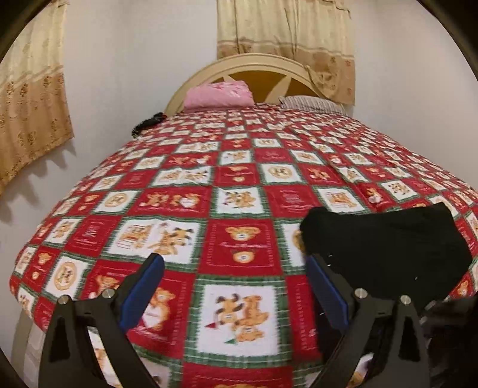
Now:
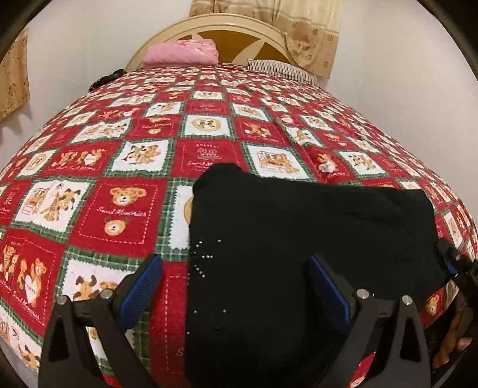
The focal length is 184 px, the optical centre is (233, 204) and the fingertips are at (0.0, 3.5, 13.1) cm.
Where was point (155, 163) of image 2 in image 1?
[255, 207]
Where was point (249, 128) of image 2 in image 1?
[312, 173]
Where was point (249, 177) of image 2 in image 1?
[336, 215]
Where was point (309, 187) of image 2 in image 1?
[376, 217]
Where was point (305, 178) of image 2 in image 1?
[362, 210]
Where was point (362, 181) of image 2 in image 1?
[401, 205]
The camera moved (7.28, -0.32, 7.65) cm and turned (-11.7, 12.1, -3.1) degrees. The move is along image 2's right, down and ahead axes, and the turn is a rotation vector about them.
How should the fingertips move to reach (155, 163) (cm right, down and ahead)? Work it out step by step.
Match in image 1: (255, 207)
Lens distortion: too large to triangulate
Depth ~ 21.1 cm
Right of the camera ~ -9.8 cm
Down from the camera ~ -5.2 cm
Offset = (right, down, depth) - fingertips = (-9.8, -5.2, 21.1) - (0.0, 3.5, 13.1) = (-9.8, -8.7, 8.0) cm
Between the fingers? no
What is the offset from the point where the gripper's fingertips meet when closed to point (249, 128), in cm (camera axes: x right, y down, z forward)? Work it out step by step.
Match in image 1: (312, 173)
Lens distortion: too large to triangulate
Depth ~ 31.2 cm
Right of the camera ~ 2.9 cm
Down from the camera ~ -13.8 cm
Offset = (right, down, depth) - fingertips = (2.9, -13.8, 31.2) - (0.0, 3.5, 13.1) = (2.9, -17.3, 18.1) cm
Between the fingers? no
